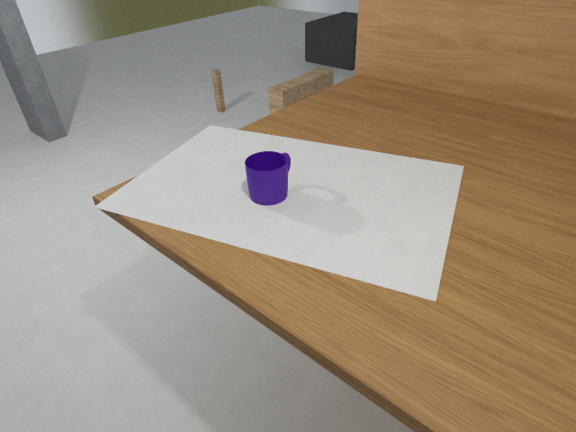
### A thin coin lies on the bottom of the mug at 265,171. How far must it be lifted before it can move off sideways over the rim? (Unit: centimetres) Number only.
7.4

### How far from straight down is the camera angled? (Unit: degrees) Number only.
54

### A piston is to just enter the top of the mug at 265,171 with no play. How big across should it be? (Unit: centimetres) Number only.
7.9

